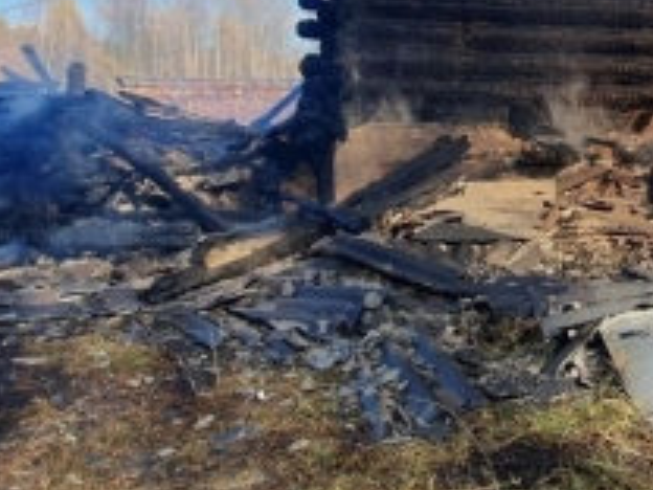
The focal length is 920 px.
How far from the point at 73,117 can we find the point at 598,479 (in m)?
11.6

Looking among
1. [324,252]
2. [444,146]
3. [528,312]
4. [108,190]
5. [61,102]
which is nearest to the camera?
[528,312]

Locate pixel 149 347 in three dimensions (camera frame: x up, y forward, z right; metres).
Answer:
(-0.58, 6.07, -0.98)

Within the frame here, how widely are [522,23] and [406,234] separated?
3.45 meters

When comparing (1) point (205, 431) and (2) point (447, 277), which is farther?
(2) point (447, 277)

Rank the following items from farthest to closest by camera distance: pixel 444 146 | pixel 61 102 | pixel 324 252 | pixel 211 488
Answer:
1. pixel 61 102
2. pixel 444 146
3. pixel 324 252
4. pixel 211 488

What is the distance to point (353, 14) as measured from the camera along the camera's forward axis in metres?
10.0

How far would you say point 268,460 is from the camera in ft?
15.0

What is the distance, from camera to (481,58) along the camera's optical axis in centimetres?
971

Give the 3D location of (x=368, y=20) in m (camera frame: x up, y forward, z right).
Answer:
(2.43, 9.95, 0.47)

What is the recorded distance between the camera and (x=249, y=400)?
5262 mm

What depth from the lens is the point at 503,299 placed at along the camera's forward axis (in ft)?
19.6

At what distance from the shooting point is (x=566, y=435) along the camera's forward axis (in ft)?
14.1

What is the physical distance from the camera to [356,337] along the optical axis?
5892 millimetres

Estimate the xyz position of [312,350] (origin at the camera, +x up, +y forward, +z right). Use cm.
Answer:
(-60, 573, -4)

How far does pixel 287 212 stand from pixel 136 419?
449 centimetres

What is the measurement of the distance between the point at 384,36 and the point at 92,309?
4.54 meters

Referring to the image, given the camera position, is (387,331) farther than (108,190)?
No

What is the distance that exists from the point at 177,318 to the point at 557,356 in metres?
2.57

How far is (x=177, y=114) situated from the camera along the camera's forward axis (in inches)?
812

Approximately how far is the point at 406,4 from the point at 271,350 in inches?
206

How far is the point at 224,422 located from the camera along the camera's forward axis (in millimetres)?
5042
